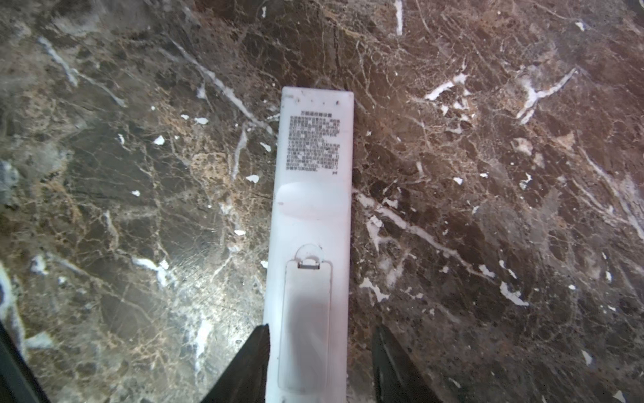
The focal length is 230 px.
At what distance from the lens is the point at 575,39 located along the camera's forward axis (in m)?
0.187

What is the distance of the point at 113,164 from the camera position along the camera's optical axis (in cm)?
15.2

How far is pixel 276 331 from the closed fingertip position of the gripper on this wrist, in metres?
0.038

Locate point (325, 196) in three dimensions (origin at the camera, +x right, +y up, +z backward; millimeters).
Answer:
(4, 7, -136)

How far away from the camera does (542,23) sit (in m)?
0.188

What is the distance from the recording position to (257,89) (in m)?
0.166

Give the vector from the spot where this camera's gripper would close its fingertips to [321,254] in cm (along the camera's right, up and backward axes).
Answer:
(0.2, 2.6, -3.6)

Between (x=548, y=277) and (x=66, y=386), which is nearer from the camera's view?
(x=66, y=386)

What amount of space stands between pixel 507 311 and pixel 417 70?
17.3 centimetres

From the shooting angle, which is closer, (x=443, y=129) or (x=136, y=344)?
(x=136, y=344)

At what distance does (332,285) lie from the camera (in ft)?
0.418

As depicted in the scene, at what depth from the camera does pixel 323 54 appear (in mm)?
173

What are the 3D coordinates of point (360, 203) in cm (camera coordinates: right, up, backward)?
(2.9, 0.4, -15.6)

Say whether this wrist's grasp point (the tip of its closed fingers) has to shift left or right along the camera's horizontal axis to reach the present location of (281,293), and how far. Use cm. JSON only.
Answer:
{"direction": "left", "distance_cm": 2.0}

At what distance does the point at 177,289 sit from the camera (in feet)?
0.463

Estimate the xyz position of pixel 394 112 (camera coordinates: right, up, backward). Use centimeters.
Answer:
(5.6, 6.7, -16.8)

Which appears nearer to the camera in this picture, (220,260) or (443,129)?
(220,260)

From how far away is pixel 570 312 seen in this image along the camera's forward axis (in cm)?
15.1

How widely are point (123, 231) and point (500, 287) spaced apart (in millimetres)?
251

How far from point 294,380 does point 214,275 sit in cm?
7.4

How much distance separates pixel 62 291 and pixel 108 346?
1.71 inches

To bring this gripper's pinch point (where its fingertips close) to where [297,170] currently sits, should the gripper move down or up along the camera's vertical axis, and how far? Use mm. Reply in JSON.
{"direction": "up", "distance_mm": 72}

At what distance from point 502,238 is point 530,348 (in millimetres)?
67

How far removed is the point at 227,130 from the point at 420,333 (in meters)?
0.182

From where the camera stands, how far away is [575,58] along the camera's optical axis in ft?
0.603
